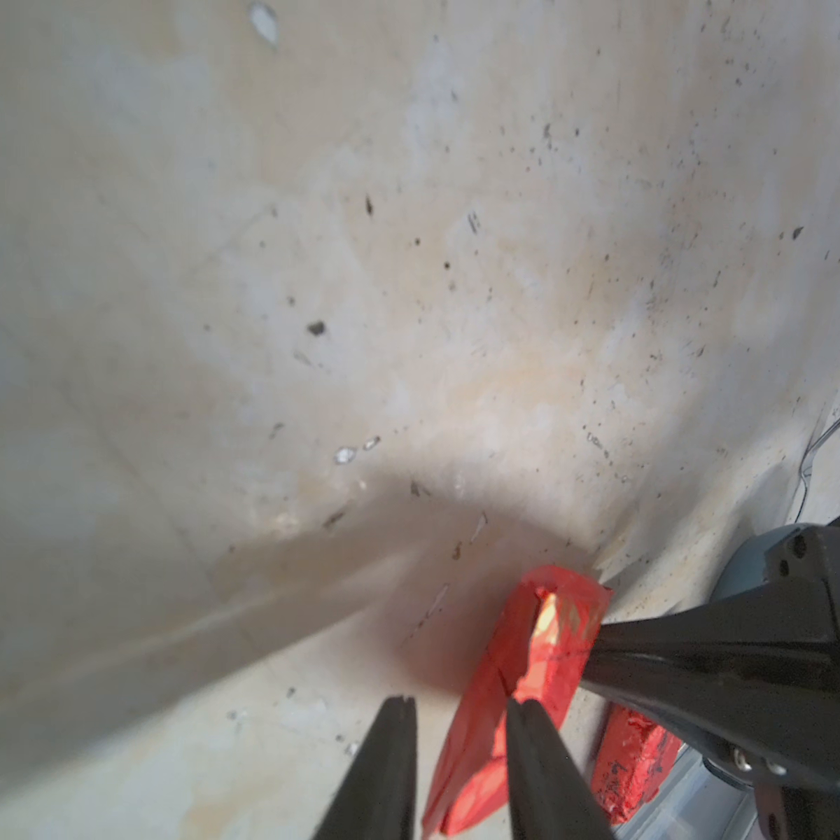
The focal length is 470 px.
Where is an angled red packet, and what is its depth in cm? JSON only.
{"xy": [639, 747], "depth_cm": 21.5}
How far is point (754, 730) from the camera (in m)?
0.130
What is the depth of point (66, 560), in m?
0.070
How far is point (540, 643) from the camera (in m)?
0.127
